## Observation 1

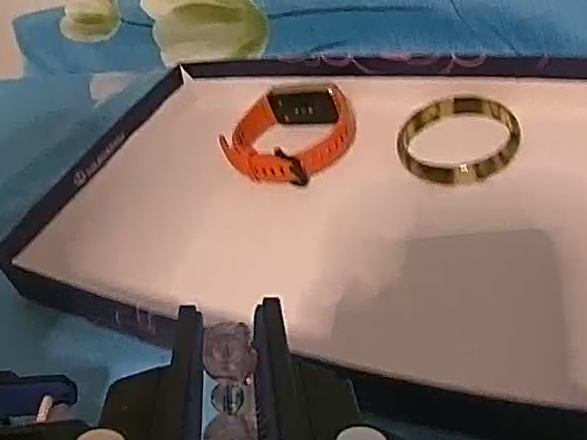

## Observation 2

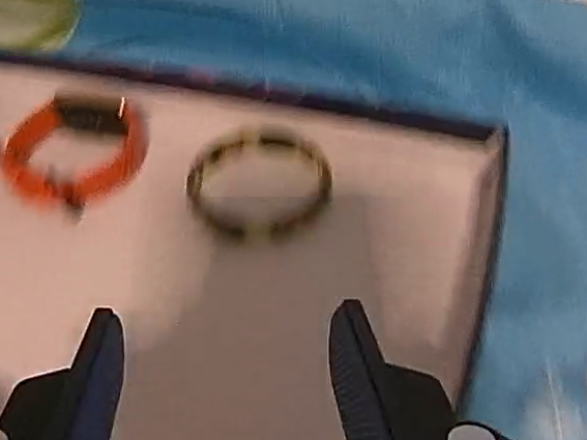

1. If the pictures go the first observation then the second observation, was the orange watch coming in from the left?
No.
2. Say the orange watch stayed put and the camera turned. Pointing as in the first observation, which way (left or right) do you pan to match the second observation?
Right.
